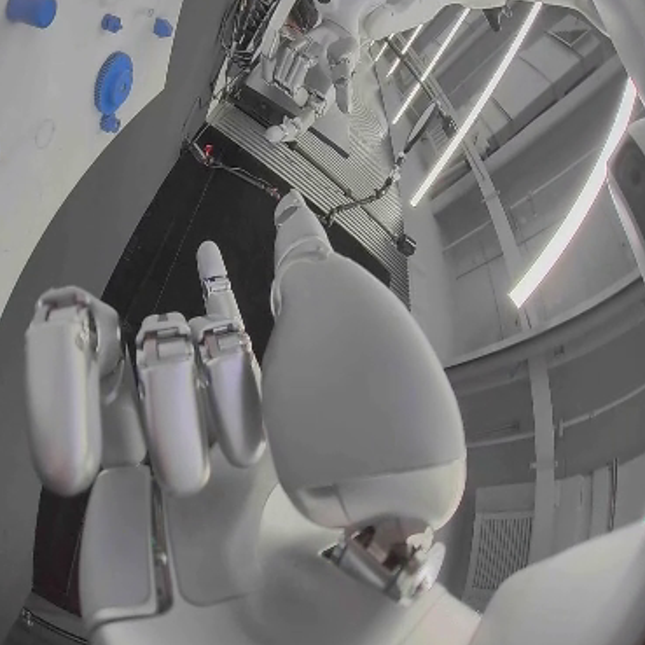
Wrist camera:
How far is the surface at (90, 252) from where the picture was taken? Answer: 25.9 cm
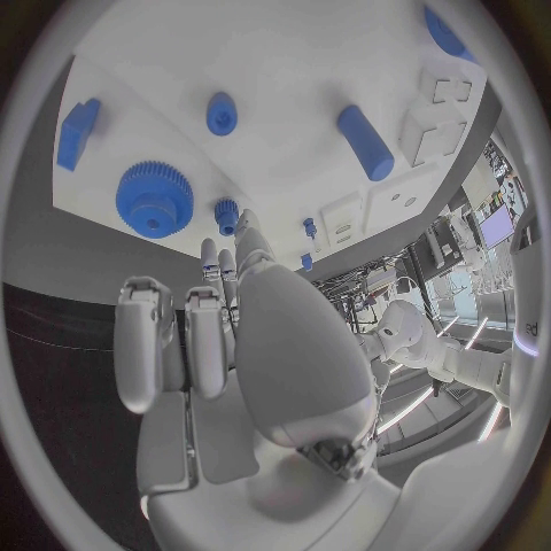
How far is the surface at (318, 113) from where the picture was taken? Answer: 6.5 cm
